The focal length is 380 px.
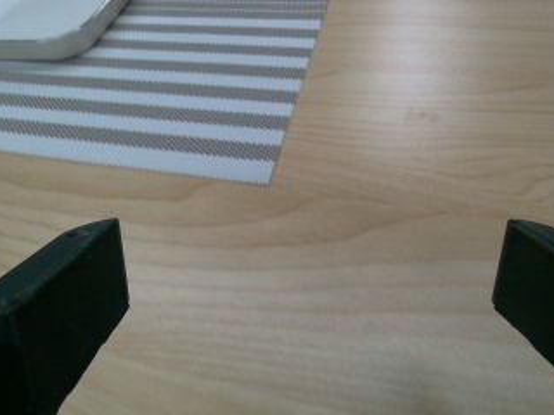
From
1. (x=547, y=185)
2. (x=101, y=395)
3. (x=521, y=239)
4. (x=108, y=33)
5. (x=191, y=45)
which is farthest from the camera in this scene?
(x=108, y=33)

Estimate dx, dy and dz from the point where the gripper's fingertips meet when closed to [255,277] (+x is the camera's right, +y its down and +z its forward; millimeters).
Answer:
(-18, 22, 41)

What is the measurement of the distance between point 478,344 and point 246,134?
0.143 metres

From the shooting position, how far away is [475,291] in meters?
0.141

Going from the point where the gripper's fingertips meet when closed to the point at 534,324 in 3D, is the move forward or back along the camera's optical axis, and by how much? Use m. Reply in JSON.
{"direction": "back", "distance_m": 0.037}

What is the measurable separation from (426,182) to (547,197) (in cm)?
5.0

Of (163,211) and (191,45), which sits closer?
(163,211)

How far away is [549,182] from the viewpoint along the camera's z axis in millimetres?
166

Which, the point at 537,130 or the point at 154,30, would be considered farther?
the point at 154,30

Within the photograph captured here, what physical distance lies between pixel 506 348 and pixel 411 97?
0.135 m

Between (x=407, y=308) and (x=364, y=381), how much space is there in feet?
0.102

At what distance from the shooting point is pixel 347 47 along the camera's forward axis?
0.241 metres

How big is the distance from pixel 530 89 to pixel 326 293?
16.3cm

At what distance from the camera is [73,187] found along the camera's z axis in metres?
0.193

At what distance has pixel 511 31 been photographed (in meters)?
0.234

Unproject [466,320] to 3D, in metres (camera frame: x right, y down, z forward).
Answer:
(0.068, 0.041, 0.135)

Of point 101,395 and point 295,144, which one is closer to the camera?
point 101,395

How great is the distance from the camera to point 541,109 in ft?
0.630

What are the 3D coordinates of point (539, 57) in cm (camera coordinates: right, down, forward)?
(15.2, -8.7, 21.6)

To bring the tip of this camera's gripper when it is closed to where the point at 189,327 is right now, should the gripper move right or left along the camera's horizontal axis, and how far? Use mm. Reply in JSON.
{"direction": "left", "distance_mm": 43}

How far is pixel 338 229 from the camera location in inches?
6.41

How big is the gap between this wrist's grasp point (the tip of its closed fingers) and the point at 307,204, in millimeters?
60

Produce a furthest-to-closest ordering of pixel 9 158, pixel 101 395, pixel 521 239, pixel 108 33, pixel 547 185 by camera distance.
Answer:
pixel 108 33 > pixel 9 158 > pixel 547 185 > pixel 101 395 > pixel 521 239

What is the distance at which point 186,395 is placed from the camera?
0.130m

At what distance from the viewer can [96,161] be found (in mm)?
203

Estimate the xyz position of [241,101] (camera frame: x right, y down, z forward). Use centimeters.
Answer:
(-2.1, -6.2, 22.0)

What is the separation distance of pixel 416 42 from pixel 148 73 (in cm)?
17.4
